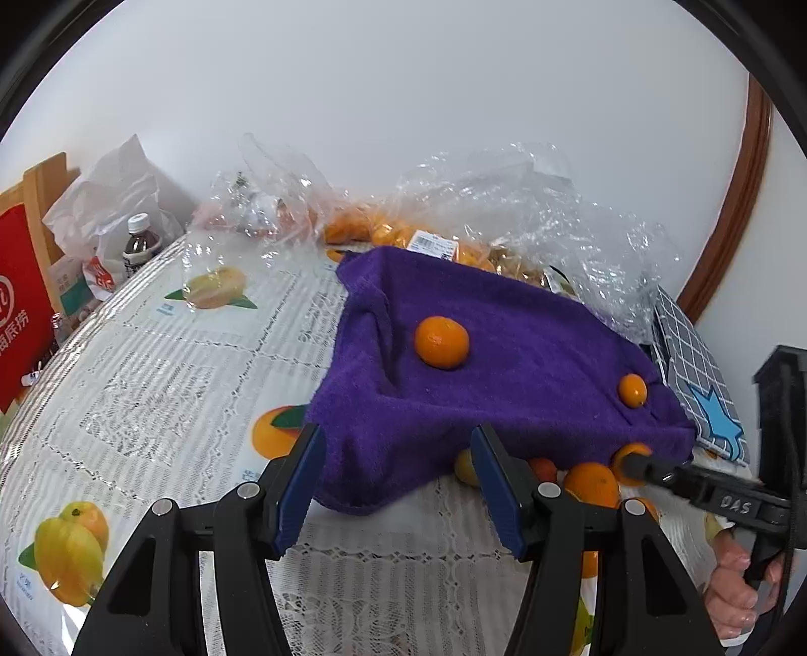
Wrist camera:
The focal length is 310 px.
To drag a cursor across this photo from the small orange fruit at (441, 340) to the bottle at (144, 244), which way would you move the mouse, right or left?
left
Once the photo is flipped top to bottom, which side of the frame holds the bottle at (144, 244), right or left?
left
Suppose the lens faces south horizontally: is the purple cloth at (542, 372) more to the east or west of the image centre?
west
